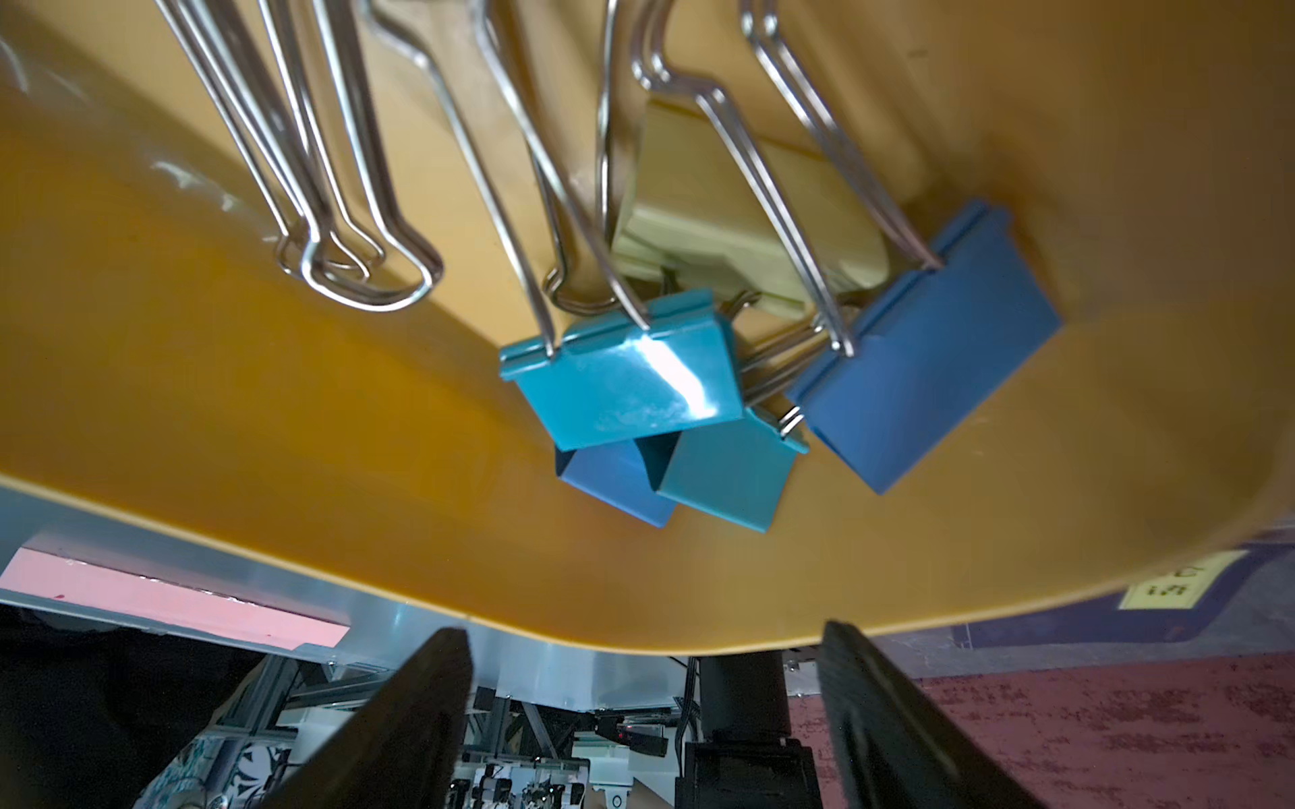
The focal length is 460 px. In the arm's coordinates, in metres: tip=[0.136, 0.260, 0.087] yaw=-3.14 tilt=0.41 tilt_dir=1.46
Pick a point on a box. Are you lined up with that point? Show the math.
Box: at (280, 456)
Where the gripper would land: (651, 450)
Offset right in the image ~ -0.088 m
Offset up in the image ~ 0.015 m
Image right, in the arm's axes = (cos(yaw), sin(yaw)) = (cos(-3.14), sin(-3.14)) = (-1.000, -0.002)
Image up, in the arm's axes = (-sin(yaw), cos(yaw)) = (0.002, -1.000)
Move = offset right * image right + offset up * image up = -0.088 * (-1.000, -0.002) + 0.015 * (0.002, -1.000) = (0.088, -0.015) m
New position = tip + move = (0.136, 0.260) + (0.088, -0.015) = (0.224, 0.245) m
Distance to move = sqrt(0.088**2 + (-0.015)**2) = 0.089 m
Lined up (within 0.02 m)? 0.089 >= 0.02, so no
